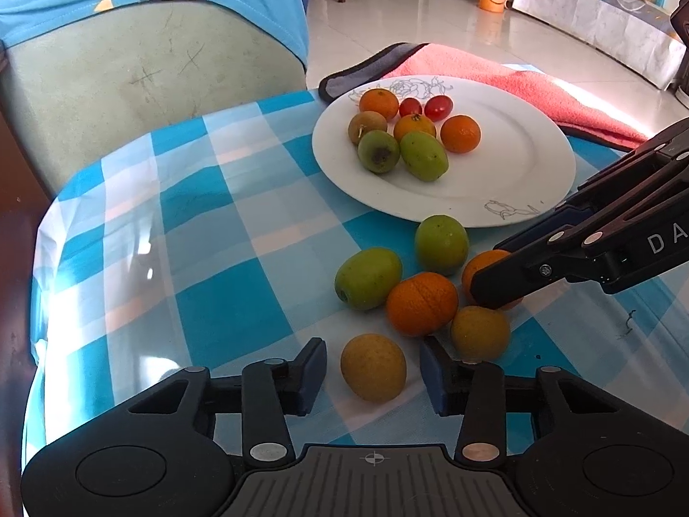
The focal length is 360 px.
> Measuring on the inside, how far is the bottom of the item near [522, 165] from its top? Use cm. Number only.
1.3
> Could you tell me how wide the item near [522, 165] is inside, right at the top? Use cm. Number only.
18.5
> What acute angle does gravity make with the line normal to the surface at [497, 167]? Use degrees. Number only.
1
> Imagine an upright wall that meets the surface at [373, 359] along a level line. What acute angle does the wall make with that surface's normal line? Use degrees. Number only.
11
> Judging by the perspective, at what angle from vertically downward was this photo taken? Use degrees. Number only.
39
